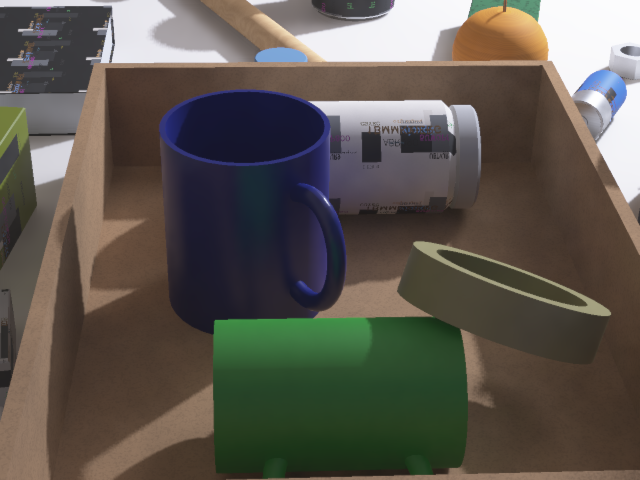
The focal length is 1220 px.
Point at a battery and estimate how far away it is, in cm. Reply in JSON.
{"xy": [600, 99], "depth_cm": 85.8}
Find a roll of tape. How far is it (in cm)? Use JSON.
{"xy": [503, 304], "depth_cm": 53.5}
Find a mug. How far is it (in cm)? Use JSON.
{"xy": [249, 210], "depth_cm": 61.5}
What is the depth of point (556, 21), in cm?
106.5
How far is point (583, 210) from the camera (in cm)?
70.3
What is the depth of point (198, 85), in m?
0.792
